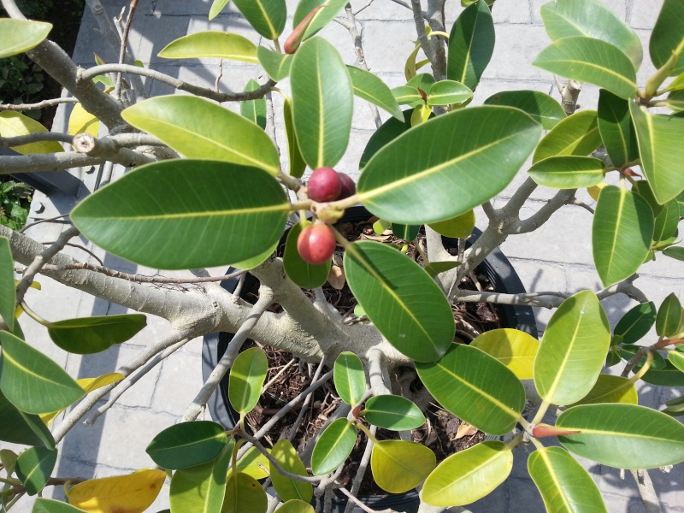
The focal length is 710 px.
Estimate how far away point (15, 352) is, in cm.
33.2
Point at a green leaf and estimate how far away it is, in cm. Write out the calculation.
Location: (185, 215)
Endpoints: (71, 218), (288, 209)
Apparent size = √((288 − 71)² + (218 − 209)²) = 217 px
True size ≈ 8.6 cm
Distance from the camera = focal length × true size / apparent size = 710 × 8.6 / 217 = 28.1 cm
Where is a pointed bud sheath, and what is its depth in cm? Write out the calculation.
Location: (550, 431)
Endpoints: (532, 430), (580, 432)
Apparent size = √((580 − 532)² + (432 − 430)²) = 48 px
True size ≈ 2.7 cm
Distance from the camera = focal length × true size / apparent size = 710 × 2.7 / 48 = 39.9 cm
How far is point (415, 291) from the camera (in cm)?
34.0
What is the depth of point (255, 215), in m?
0.297
